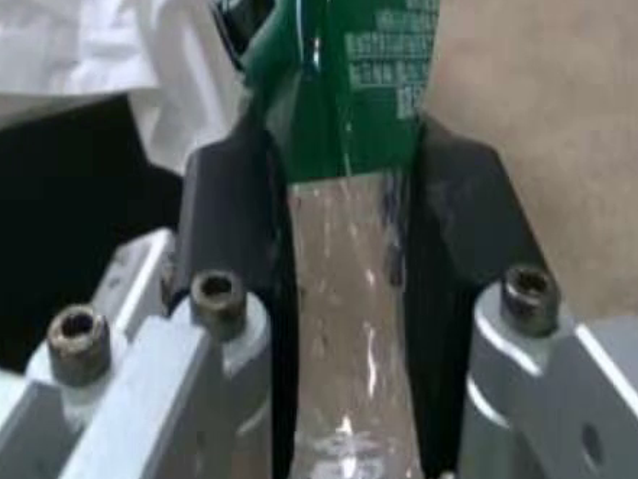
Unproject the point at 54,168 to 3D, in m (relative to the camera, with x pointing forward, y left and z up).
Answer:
(0.667, 0.259, 0.051)

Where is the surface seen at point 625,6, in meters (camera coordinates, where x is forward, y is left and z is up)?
(1.491, -0.636, 0.367)

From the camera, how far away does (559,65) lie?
1351mm

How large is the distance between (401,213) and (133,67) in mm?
532

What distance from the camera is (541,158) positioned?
1141mm

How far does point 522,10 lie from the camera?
1549 millimetres

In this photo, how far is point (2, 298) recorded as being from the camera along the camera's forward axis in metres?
0.729

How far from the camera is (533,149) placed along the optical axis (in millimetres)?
1158

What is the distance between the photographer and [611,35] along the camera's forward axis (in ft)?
4.612

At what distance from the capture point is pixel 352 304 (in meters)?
0.116

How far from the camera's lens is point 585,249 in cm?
97.2

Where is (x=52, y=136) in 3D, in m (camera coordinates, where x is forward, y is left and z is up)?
(0.650, 0.255, 0.073)

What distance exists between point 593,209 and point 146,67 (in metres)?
0.690

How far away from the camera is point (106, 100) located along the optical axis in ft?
2.091
